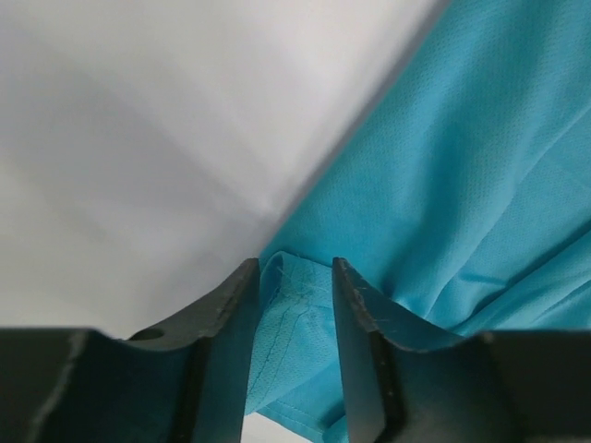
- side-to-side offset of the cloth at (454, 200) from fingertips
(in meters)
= 0.071 to the right
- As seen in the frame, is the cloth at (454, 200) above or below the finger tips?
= above
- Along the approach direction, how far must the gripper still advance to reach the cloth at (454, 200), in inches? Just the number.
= 1.1
